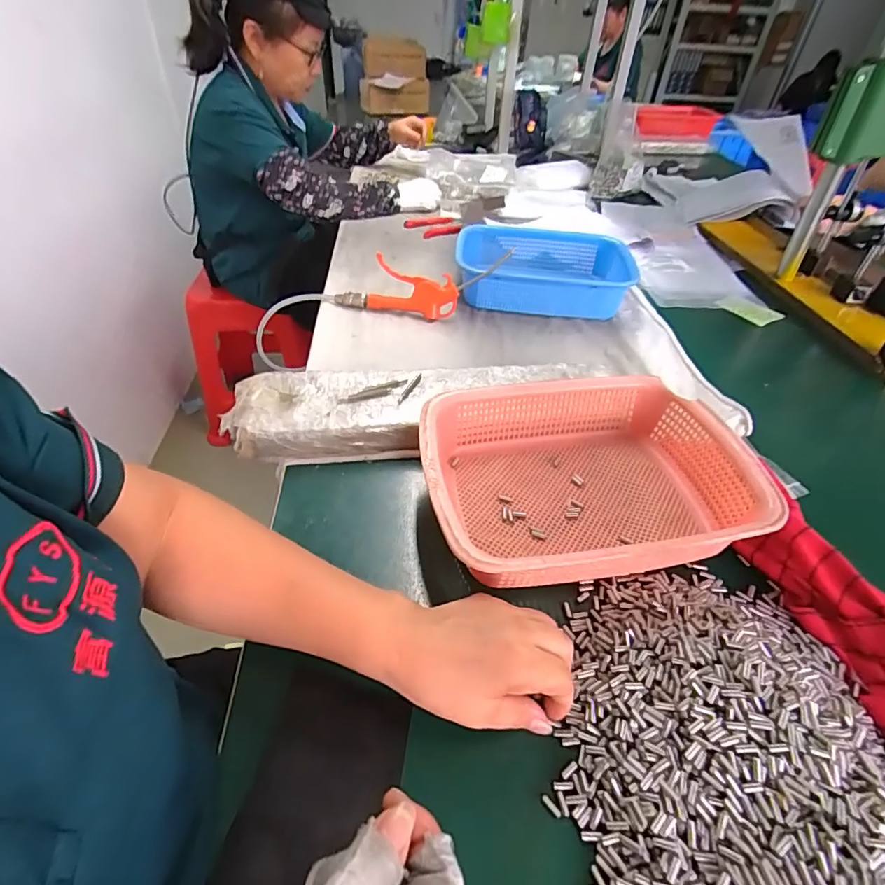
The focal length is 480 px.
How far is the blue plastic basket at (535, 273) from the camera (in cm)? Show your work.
Opposite edges: (454, 261), (638, 280)
True size ≈ 31.6 cm
Apparent size = √((638 − 454)² + (280 − 261)²) = 185 px
Distance from the camera = focal length × true size / apparent size = 480 × 31.6 / 185 = 82.0 cm
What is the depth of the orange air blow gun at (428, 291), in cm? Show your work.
Opposite edges: (329, 299), (511, 253)
True size ≈ 29.0 cm
Apparent size = √((511 − 329)² + (299 − 253)²) = 188 px
Distance from the camera = focal length × true size / apparent size = 480 × 29.0 / 188 = 74.0 cm
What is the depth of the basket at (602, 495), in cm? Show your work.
Opposite edges: (435, 516), (779, 481)
True size ≈ 33.3 cm
Apparent size = √((779 − 435)² + (516 − 481)²) = 346 px
Distance from the camera = focal length × true size / apparent size = 480 × 33.3 / 346 = 46.2 cm
